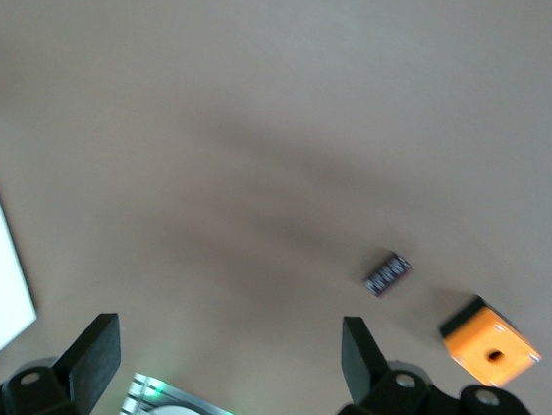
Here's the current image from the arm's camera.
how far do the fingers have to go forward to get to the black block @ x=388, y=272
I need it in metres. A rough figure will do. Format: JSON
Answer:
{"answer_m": 0.34}
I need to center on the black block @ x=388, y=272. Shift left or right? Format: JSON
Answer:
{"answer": "right"}
